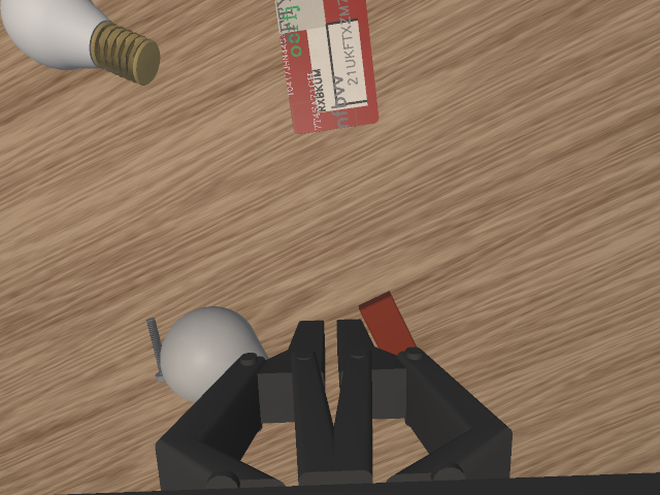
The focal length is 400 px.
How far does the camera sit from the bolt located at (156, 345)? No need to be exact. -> roughly 27 cm
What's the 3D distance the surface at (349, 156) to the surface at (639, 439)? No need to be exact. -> roughly 28 cm
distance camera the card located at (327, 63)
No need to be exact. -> roughly 24 cm
